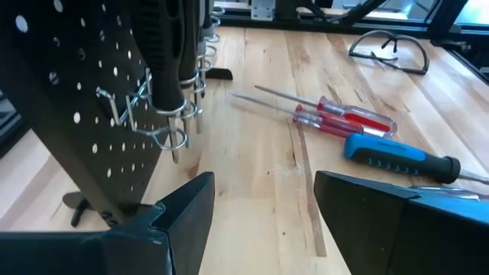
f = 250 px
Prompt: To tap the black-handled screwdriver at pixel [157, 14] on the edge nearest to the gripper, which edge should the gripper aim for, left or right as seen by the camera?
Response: right

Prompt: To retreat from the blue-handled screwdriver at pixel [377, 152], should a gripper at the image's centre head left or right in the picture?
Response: left

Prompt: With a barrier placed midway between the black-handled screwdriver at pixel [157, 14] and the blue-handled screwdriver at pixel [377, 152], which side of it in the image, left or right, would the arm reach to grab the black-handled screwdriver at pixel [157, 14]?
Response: left

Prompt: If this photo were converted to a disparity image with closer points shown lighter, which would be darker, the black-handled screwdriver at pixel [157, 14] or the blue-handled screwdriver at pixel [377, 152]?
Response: the blue-handled screwdriver

